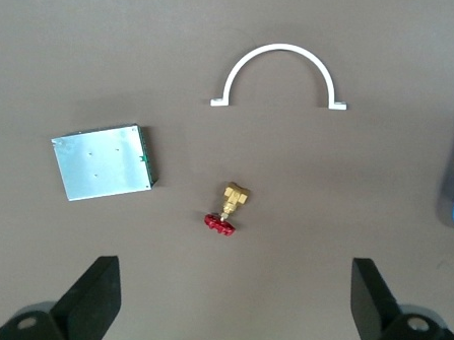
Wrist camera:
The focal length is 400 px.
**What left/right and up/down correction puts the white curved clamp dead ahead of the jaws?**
left by 49 mm, up by 68 mm

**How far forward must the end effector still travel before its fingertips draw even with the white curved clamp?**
roughly 417 mm

